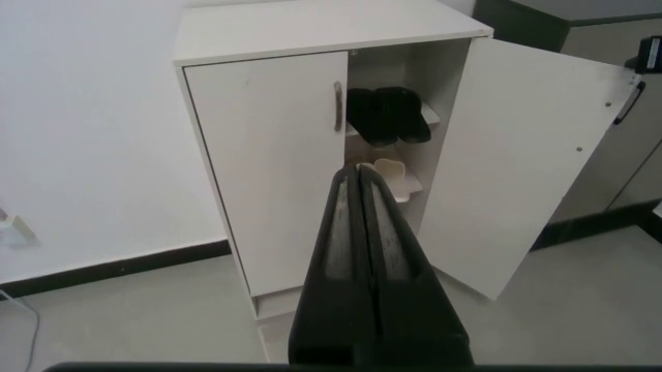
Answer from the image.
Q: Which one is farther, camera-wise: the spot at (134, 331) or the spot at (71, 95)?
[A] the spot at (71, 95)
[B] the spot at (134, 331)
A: B
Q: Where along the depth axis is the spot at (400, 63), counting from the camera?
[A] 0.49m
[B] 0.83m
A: B
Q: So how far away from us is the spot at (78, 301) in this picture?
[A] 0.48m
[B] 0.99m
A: B
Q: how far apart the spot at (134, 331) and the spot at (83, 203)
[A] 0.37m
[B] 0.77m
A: A
